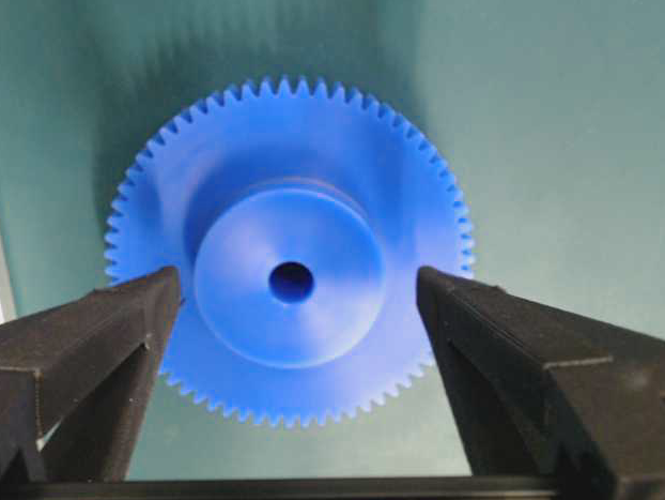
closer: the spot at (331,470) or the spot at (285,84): spot at (285,84)
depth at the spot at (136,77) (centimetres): 18.9
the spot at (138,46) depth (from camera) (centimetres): 18.7
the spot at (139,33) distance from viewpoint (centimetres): 18.5
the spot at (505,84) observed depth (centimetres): 19.4
